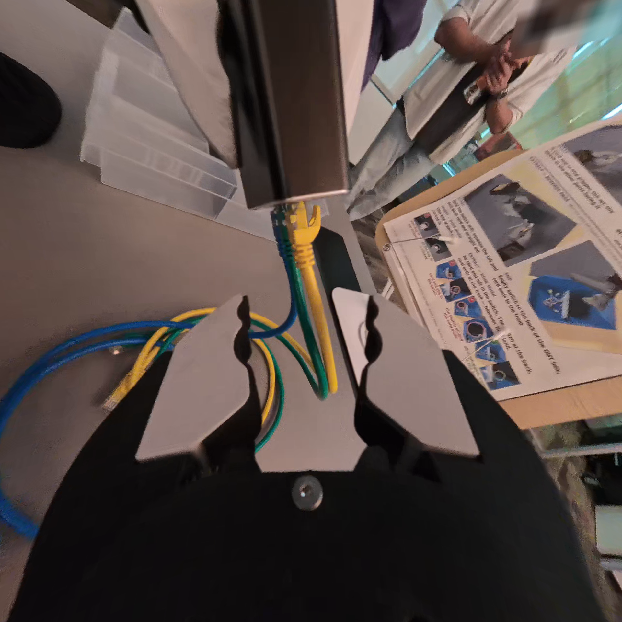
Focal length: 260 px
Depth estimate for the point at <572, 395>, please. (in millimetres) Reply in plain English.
From the viewpoint of this photo, the point at <572, 395> is 269 mm away.
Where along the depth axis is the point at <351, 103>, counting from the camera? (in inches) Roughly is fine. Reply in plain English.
The estimated depth of the point at <351, 103> from the camera is 4 in.
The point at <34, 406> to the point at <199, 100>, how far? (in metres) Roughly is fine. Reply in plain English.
The point at <34, 406> and the point at <199, 100> are 0.24 m apart.
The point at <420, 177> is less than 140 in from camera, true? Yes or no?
yes
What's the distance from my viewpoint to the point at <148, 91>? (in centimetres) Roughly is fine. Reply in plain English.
The depth of the point at <148, 91> is 38 cm.
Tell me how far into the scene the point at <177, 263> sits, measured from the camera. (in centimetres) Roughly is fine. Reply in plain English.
Looking through the camera, the point at <177, 263> is about 32 cm away.
